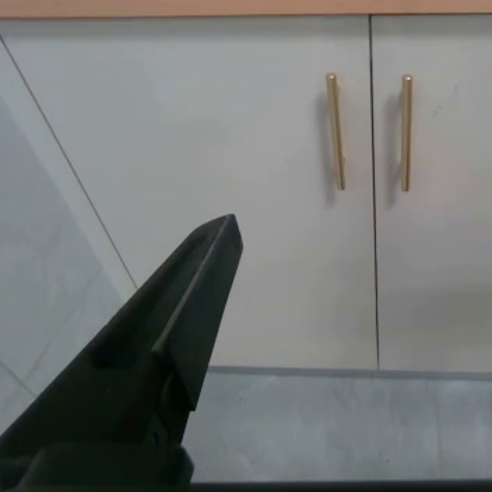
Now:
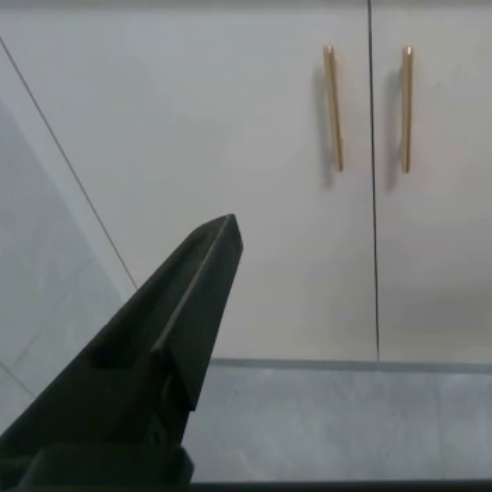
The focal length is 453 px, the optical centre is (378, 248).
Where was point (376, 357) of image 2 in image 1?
[376, 363]
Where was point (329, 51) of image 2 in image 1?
[331, 78]
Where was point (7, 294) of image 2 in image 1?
[20, 308]
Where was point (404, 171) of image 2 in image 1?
[404, 189]
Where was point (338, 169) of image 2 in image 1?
[340, 187]
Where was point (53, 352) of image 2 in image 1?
[63, 363]
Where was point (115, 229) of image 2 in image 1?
[122, 243]
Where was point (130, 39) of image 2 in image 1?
[140, 65]
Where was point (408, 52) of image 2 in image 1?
[408, 79]
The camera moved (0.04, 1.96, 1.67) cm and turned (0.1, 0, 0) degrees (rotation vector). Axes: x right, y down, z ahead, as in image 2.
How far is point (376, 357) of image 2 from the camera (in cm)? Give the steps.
Match in image 1: (376, 363)
Lens distortion: small
Without the rotation = (376, 363) rotated by (-0.1, 0, 0) degrees = (376, 364)
Parallax in y = 364 − 357 = 7 px, too small to triangulate
Depth ≈ 78.8 cm
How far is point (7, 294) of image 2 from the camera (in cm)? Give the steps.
Match in image 1: (20, 308)
Lens distortion: too large to triangulate
Depth ≈ 50.1 cm
